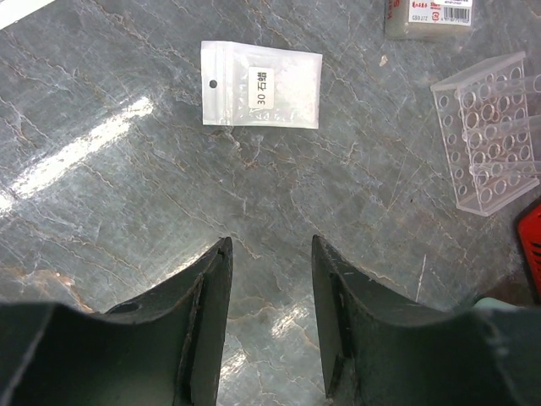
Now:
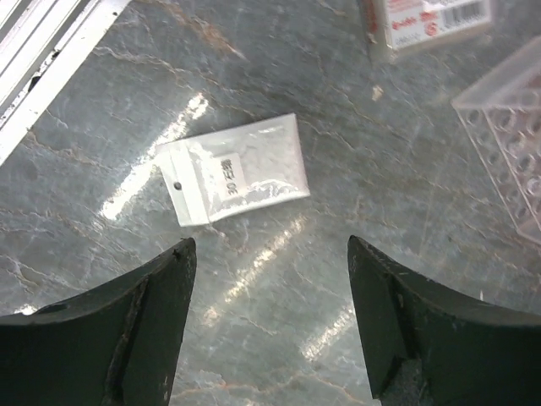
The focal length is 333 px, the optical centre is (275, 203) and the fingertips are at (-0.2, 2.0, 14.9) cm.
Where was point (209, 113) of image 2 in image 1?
[256, 30]
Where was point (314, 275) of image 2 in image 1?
[305, 205]
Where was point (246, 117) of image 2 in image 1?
[284, 44]
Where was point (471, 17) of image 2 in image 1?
[460, 19]
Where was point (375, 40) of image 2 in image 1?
[395, 14]
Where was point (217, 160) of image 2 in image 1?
[255, 70]
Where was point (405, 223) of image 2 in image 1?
[382, 177]
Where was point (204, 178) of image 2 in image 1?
[238, 83]
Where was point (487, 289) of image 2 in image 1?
[429, 253]
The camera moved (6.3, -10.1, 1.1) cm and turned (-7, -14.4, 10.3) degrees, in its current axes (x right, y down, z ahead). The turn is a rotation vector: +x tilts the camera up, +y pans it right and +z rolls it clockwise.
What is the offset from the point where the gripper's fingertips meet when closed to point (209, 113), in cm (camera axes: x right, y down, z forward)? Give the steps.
Same point in image 1: (256, 30)
Lens distortion: small
With the camera's turn undone = (256, 30) rotated by (7, 14.4, -10.3) degrees = (304, -27)
Disparity in y = -27 - 113 = -140 px
Pixels from centre = -27 - 203 = -230 px
Depth = (focal length × move down - pixels from centre × move ahead) / disparity = (333 × (-10.1) - (-230) × 1.1) / (-140) = (-3363.3 - (-253)) / (-140) = -3110.3 / (-140) = 22.2 cm
Right of the camera = (x - centre x) × depth / focal length = (209 - 275) × 22.2 / 333 = -4.4 cm
Down from the camera = (y - centre y) × depth / focal length = (113 - 203) × 22.2 / 333 = -6.0 cm
From the fingertips = (right, down, depth) - fingertips = (-4.4, -6.0, 22.2) - (-0.2, 2.0, 14.9) = (-4.2, -8.0, 7.3) cm
Would the fingertips close on that exact spot? no
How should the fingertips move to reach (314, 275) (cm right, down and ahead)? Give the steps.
Same point in image 1: (305, 205)
Lens distortion: small
With the camera's turn undone = (305, 205) rotated by (7, 14.4, -10.3) degrees = (390, 149)
Disparity in y = 149 - 275 = -126 px
Pixels from centre = 149 - 203 = -54 px
Depth = (focal length × move down - pixels from centre × move ahead) / disparity = (333 × (-10.1) - (-54) × 1.1) / (-126) = (-3363.3 - (-59.4)) / (-126) = -3303.9 / (-126) = 26.2 cm
Right of the camera = (x - centre x) × depth / focal length = (314 - 275) × 26.2 / 333 = 3.1 cm
Down from the camera = (y - centre y) × depth / focal length = (275 - 203) × 26.2 / 333 = 5.7 cm
From the fingertips = (right, down, depth) - fingertips = (3.1, 5.7, 26.2) - (-0.2, 2.0, 14.9) = (3.3, 3.7, 11.3) cm
Would the fingertips close on that exact spot? no
